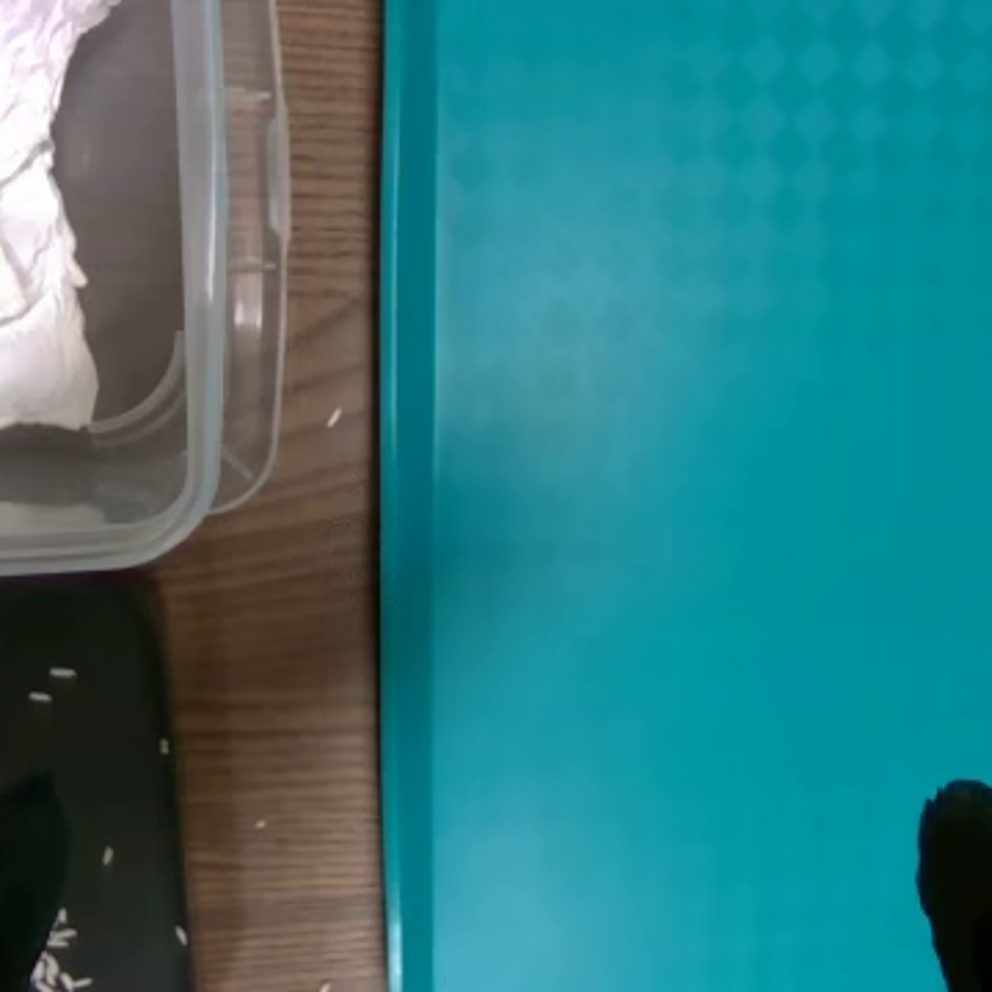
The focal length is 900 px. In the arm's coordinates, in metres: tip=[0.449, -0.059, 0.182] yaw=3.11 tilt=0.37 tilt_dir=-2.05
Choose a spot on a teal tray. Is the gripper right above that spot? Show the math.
Teal tray: pixel (761, 301)
Going straight down, the gripper lands at: (396, 537)
Offset right in the picture ≈ 0.115 m
Offset up in the picture ≈ 0.074 m
Picture right, in the arm's axes = (cos(yaw), sin(yaw)) = (cos(3.11), sin(3.11)) = (-1.000, 0.032)
Picture up, in the arm's axes = (-sin(yaw), cos(yaw)) = (-0.032, -1.000)
Move = offset right × picture right + offset up × picture up = 0.115 × (-1.000, 0.032) + 0.074 × (-0.032, -1.000) = (-0.117, -0.070) m
Target = tip + move = (0.449, -0.059) + (-0.117, -0.070) = (0.332, -0.129) m
Length of the move = √((-0.117)² + (-0.070)²) = 0.136 m
Lined up (within 0.02 m)? 0.136 ≥ 0.02, so no
